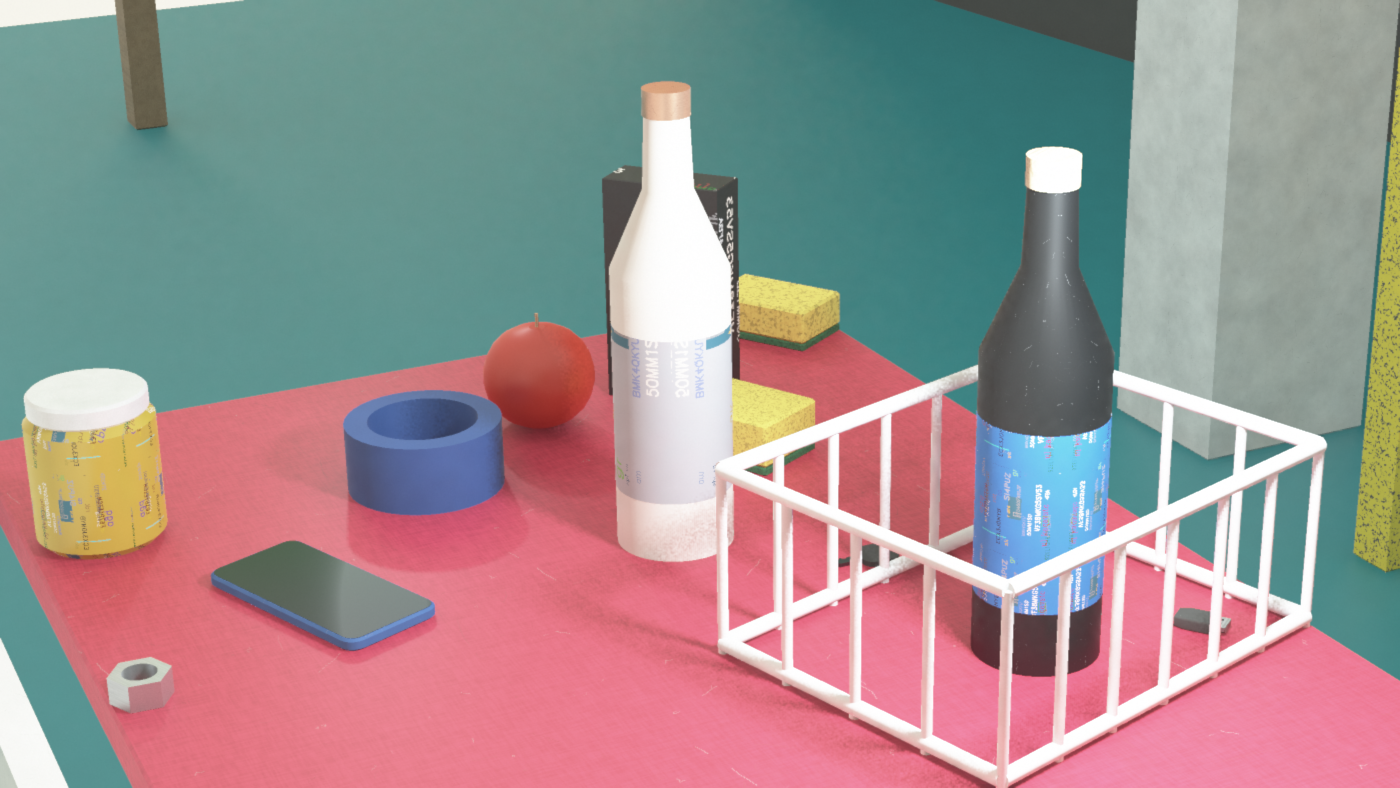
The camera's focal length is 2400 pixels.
Q: Which of the surface at (1373, 245) and the surface at (706, 498) is at the greater distance from the camera?
A: The surface at (1373, 245).
Q: Checking: how far is the jar located at (94, 463) from my camera right now?
A: Roughly 5.0ft from the viewpoint.
Q: Work out how far the nut located at (140, 685) is from the camera's viewpoint.
A: Close to 4.5ft.
Q: distance from camera to the bottle located at (1043, 433)?
A: Somewhere near 4.4ft.
